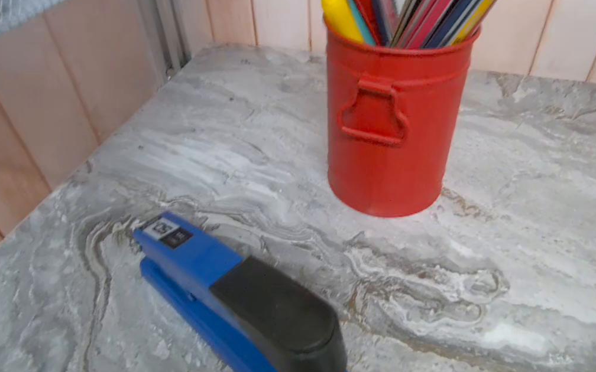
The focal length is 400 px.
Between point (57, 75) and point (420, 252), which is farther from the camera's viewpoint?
point (57, 75)

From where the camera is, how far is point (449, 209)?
0.276 metres

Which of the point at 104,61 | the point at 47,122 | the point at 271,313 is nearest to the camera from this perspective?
the point at 271,313

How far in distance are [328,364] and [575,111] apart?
361 mm

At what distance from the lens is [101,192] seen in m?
0.317

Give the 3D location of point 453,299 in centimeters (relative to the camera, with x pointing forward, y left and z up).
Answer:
(22.3, -9.4, -6.4)

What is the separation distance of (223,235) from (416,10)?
0.177 metres

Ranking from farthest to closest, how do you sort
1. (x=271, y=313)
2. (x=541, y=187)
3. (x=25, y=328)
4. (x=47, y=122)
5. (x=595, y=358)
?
(x=47, y=122), (x=541, y=187), (x=25, y=328), (x=595, y=358), (x=271, y=313)

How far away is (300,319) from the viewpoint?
0.510ft

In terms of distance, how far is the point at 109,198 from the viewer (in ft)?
1.025

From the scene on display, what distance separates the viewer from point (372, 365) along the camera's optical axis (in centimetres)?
20.0

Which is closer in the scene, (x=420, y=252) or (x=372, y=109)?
(x=372, y=109)

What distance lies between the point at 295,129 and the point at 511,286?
217mm

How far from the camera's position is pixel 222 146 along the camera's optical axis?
1.147 ft

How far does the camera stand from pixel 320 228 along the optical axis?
0.894ft

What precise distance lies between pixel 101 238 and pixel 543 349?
0.915ft

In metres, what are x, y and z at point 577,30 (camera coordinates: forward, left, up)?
(0.386, -0.295, 0.154)

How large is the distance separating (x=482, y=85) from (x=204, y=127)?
0.930 ft

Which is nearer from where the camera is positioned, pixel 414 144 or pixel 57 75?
pixel 414 144

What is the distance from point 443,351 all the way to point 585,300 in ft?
0.319

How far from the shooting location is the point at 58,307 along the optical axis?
0.245m

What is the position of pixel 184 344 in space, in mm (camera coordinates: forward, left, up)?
(218, 58, -79)

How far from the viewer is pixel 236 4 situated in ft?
1.570
